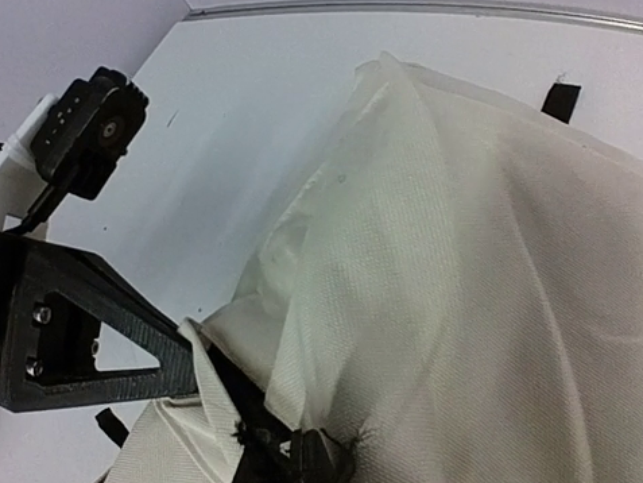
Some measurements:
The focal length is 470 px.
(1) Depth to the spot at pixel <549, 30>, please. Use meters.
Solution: Looks like 0.379 meters.
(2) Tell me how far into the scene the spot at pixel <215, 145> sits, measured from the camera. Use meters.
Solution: 0.473 meters, roughly.
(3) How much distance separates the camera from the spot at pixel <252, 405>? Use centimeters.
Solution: Estimated at 12.9 centimeters.
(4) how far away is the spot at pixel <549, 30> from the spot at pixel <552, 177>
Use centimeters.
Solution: Around 19.3 centimeters.
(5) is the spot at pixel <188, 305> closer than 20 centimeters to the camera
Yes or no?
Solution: No
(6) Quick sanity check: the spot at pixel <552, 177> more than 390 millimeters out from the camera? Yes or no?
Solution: No
